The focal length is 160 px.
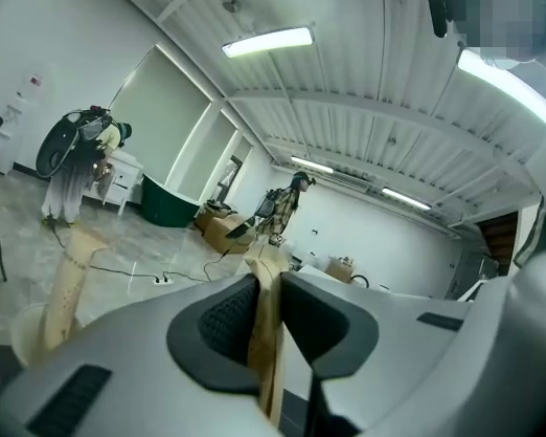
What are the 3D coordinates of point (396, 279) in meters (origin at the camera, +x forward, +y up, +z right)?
(3.713, -1.757, 3.400)

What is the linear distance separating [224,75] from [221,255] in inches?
130.66

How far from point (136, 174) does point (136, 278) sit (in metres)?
1.479

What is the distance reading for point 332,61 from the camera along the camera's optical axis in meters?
1.262

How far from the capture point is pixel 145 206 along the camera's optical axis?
2.106 meters

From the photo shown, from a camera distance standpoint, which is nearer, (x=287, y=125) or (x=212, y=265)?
(x=212, y=265)

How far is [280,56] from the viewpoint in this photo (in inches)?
56.50

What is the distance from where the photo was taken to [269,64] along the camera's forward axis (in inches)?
62.88

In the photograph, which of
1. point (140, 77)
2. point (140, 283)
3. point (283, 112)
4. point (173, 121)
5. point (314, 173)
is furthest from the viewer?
point (314, 173)

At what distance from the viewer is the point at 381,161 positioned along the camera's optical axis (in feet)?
9.193

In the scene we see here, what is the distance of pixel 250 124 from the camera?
3.412 m

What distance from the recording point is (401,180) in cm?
279.0

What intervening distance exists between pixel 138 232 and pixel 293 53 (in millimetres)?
3086

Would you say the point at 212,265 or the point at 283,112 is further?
the point at 283,112

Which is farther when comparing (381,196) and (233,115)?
(381,196)

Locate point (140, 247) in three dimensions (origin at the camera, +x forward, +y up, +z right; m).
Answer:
(1.489, -0.382, -1.504)

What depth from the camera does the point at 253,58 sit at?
1.589m

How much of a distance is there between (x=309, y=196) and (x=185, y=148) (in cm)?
371.3

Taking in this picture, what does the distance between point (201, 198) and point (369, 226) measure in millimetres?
4620

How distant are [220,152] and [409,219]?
17.862 ft

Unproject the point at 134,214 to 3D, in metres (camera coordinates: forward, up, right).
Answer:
(2.047, 0.003, -2.231)

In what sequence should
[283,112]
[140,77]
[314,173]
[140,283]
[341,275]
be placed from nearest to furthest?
[140,283]
[140,77]
[283,112]
[341,275]
[314,173]

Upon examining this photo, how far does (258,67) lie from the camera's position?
1.758 m
